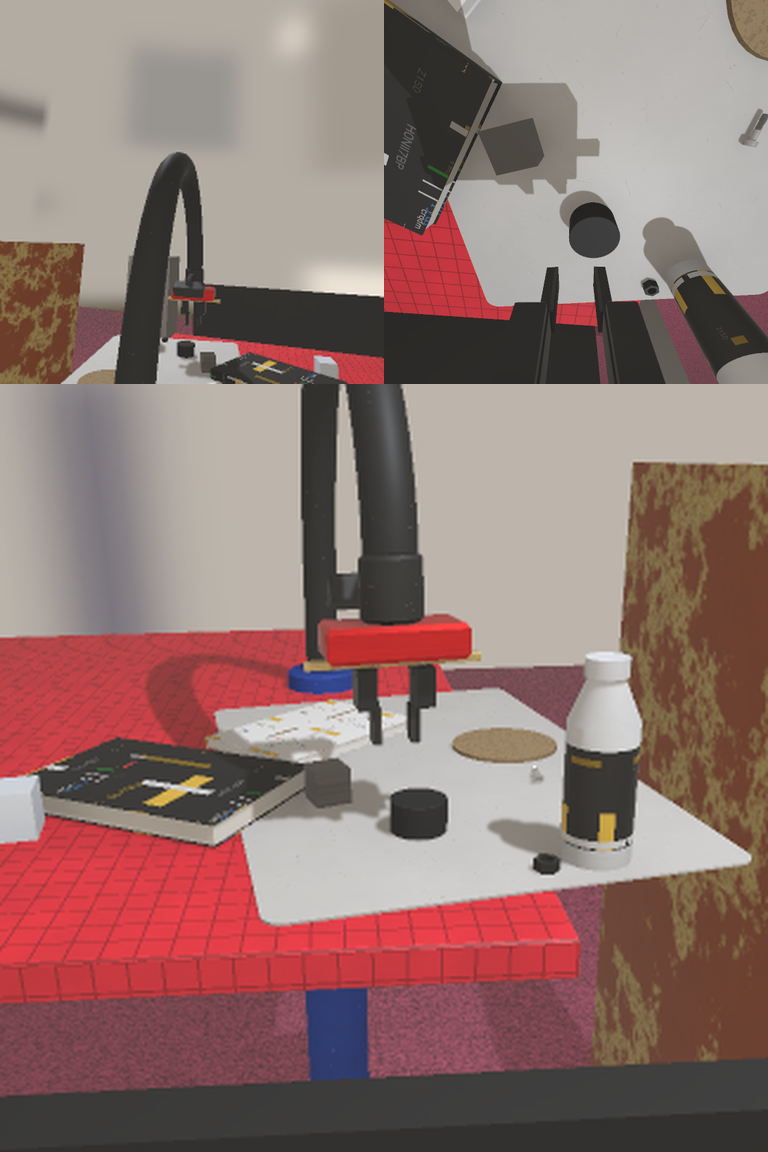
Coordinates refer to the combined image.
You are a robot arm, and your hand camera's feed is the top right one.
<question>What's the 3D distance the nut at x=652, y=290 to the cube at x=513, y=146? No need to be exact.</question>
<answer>22 cm</answer>
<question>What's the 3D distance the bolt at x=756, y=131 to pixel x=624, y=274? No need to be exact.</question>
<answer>18 cm</answer>
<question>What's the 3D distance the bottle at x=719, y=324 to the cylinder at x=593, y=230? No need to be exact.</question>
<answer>13 cm</answer>
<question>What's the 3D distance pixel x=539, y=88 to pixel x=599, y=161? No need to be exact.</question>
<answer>7 cm</answer>
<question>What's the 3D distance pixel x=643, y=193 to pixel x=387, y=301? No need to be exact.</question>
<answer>34 cm</answer>
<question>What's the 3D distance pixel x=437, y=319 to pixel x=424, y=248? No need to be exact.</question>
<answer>43 cm</answer>
